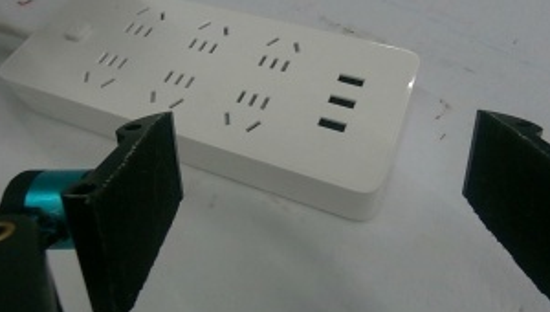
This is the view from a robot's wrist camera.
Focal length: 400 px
> How far away from the viewer does the point at x=404, y=83 sit?
A. 72 cm
B. 10 cm
C. 37 cm
D. 19 cm
D
> Compute the depth of the point at x=85, y=166 in camera coordinates.
A. 42 cm
B. 80 cm
C. 22 cm
D. 154 cm
C
> how far away is the point at x=85, y=166 from the point at x=72, y=186
A. 26 cm
B. 16 cm
C. 9 cm
B
> what is distance of the point at x=259, y=70 to the camera
A. 13 cm
B. 20 cm
B
> How far apart are the point at x=404, y=83 and the point at x=259, y=70 in real space, point to point?
A. 7 cm
B. 15 cm
A
> Estimate the camera's range to the point at x=72, y=186.
A. 1 cm
B. 8 cm
C. 2 cm
D. 4 cm
B
> Work out how far the point at x=439, y=83 is from the camera's viewpoint.
A. 37 cm
B. 22 cm
B
> Guess how far the point at x=503, y=17 is from the lens.
A. 25 cm
B. 13 cm
A
